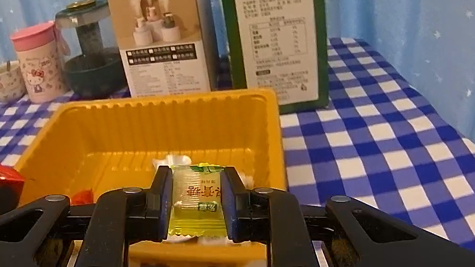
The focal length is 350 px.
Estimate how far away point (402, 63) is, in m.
0.70
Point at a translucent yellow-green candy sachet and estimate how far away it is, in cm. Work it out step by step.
Position in the image: (197, 201)
Endpoints: (197, 164), (197, 237)
Span in pixels = 237 - 164 = 73 px
Actual span ≈ 2.7 cm
Depth = focal length * actual span / span in pixels = 350 * 2.7 / 73 = 12.9 cm
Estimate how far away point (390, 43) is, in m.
0.69
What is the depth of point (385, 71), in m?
0.52
